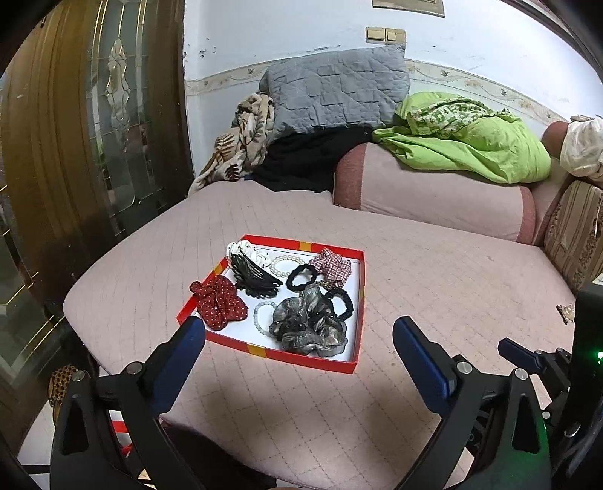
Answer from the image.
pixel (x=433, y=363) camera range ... 2.7 in
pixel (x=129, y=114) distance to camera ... 27.5 in
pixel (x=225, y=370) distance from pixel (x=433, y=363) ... 10.8 in
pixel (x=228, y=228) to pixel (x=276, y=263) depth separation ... 5.6 in
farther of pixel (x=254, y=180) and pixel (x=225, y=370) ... pixel (x=254, y=180)
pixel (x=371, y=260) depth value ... 19.1 in
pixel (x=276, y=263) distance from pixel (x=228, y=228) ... 8.8 in
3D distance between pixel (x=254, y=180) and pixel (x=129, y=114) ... 27.9 in
